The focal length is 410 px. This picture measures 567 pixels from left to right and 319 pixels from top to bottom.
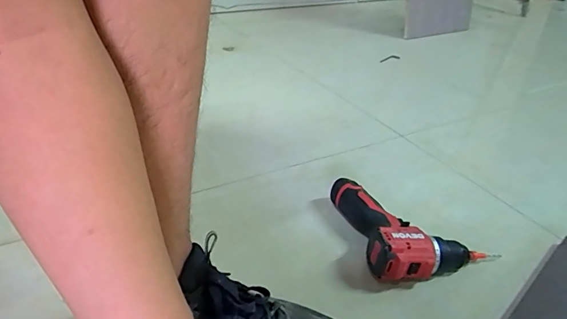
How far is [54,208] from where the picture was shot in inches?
9.35

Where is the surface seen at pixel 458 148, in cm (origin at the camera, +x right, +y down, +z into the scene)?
(36.1, -2.2, 85.1)

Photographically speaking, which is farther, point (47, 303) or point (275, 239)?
point (275, 239)

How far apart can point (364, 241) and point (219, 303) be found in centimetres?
29.2

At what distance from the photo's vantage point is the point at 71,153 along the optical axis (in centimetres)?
23.8

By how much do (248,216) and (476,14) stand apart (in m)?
2.085

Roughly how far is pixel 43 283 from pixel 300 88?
31.58 inches

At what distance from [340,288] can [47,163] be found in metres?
0.400

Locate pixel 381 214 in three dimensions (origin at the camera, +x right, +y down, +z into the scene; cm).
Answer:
(13.9, 7.8, 58.5)

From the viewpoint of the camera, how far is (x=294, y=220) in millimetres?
640

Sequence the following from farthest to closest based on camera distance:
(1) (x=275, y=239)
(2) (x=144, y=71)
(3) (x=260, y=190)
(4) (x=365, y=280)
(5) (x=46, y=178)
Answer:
(3) (x=260, y=190) → (1) (x=275, y=239) → (4) (x=365, y=280) → (2) (x=144, y=71) → (5) (x=46, y=178)

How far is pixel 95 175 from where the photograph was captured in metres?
0.246

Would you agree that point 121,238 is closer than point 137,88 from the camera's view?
Yes

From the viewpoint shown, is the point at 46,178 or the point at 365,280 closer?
the point at 46,178

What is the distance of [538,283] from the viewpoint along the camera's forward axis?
53.8 centimetres

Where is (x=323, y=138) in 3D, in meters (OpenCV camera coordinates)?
(0.093, -0.048, 0.949)

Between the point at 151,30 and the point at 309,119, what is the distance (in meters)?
0.755

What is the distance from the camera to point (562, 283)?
0.535m

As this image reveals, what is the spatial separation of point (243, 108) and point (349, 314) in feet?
2.025

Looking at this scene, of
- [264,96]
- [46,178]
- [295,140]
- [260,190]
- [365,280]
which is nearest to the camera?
[46,178]

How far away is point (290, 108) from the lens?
3.434ft

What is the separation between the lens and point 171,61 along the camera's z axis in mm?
305

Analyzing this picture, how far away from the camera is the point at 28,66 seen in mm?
224
